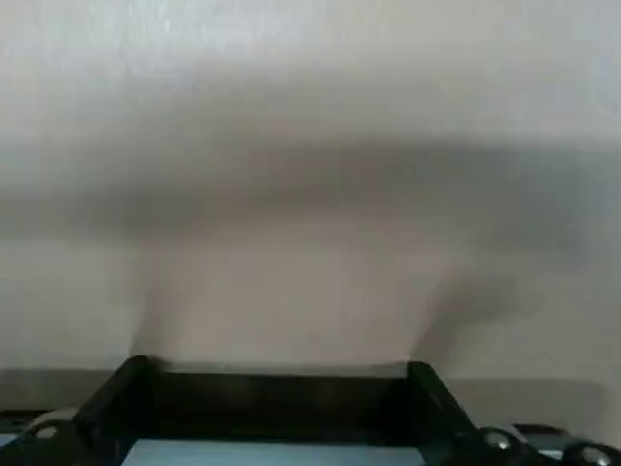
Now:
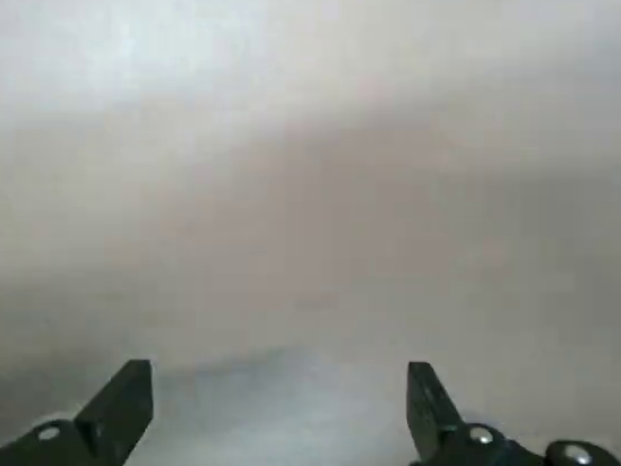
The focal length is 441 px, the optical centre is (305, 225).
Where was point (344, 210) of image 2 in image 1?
out of view
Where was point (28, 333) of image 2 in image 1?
out of view
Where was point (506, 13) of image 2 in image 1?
out of view
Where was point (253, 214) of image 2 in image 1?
out of view
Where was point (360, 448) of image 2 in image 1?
out of view
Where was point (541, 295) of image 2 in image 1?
out of view
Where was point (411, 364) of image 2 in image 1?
on the gripper
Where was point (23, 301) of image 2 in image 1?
out of view
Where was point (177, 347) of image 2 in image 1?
out of view
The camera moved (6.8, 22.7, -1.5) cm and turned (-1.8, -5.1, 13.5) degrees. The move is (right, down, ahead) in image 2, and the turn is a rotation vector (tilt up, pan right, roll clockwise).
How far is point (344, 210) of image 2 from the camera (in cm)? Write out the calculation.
Match in image 1: out of view, so can't triangulate
Depth ≈ 20.5 cm
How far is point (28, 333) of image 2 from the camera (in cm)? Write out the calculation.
Match in image 1: out of view, so can't triangulate
Depth ≈ 23.2 cm
